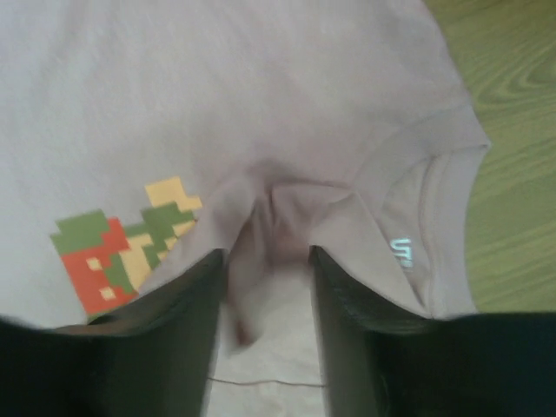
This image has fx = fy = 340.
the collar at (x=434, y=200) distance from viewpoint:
20.4 cm
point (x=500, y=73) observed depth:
19.0 cm
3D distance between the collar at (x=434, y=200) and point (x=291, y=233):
8.9 cm
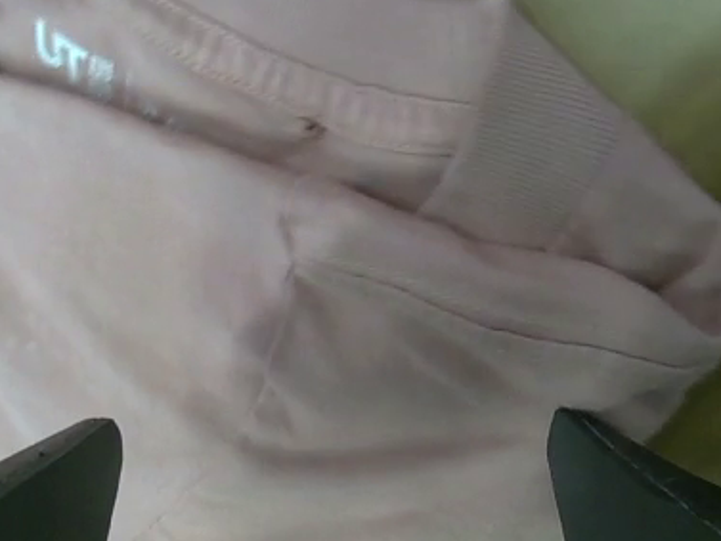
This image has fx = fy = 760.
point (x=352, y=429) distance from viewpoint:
16.7 cm
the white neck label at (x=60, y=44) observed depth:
18.0 cm
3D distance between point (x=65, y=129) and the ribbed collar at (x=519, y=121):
11.4 cm
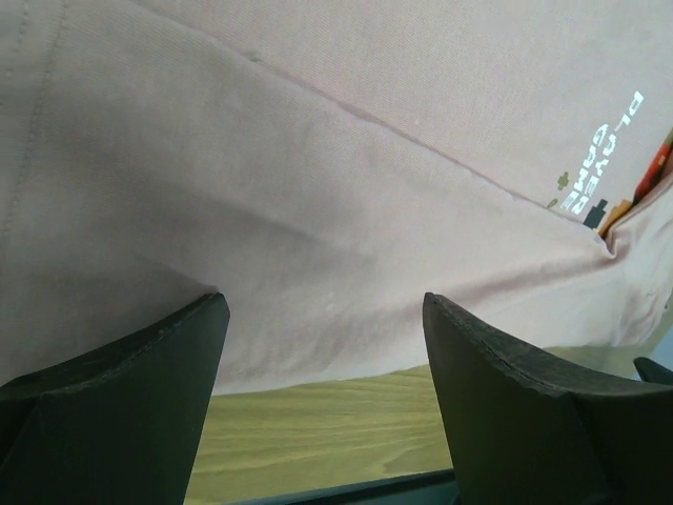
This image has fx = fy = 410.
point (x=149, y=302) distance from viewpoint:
13.7 cm
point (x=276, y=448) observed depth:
21.4 cm
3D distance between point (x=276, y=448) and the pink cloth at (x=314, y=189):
14.1 cm
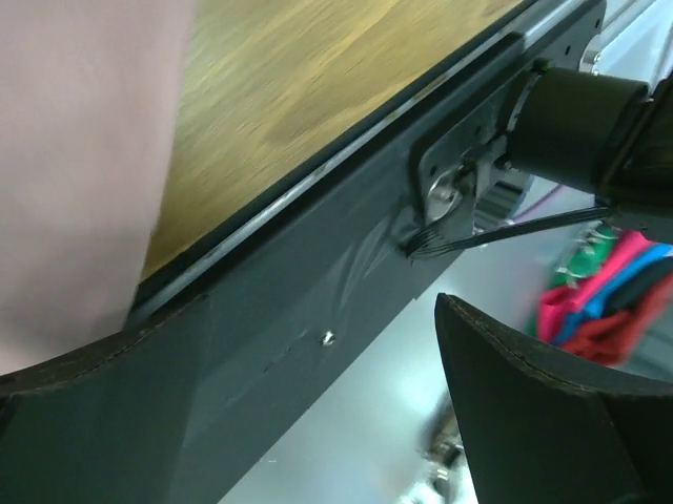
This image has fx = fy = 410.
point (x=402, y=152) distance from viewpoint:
20.0 cm
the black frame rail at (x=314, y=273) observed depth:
19.8 cm
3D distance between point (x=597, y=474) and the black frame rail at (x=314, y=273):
14.7 cm
